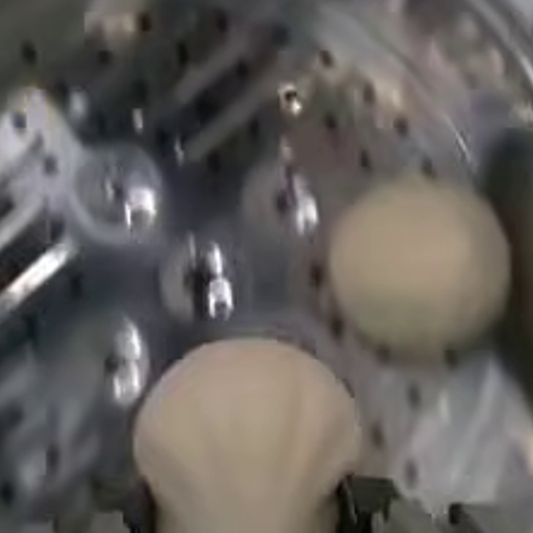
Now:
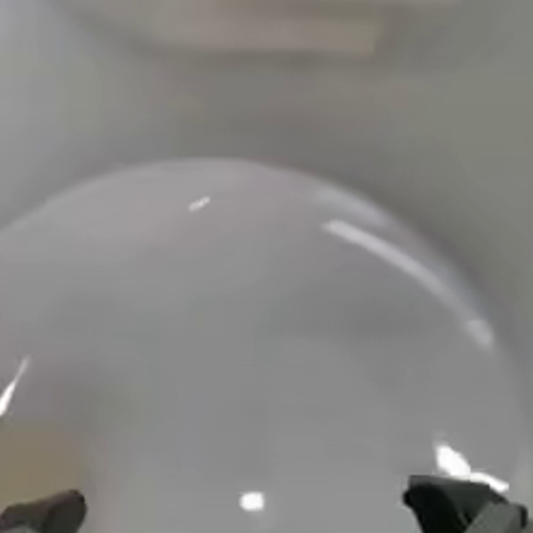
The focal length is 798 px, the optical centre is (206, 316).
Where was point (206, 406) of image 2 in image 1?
out of view
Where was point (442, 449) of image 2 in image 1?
out of view
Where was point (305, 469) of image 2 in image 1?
out of view
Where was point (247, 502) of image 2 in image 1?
out of view
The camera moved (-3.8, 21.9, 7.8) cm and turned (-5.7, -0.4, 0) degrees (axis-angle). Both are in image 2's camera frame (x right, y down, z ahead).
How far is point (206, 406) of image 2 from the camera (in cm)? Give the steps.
Same point in image 1: out of view, so can't triangulate
Depth by eye ≈ 39.9 cm
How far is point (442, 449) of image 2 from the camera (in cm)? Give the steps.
Same point in image 1: out of view, so can't triangulate
Depth by eye ≈ 41.0 cm
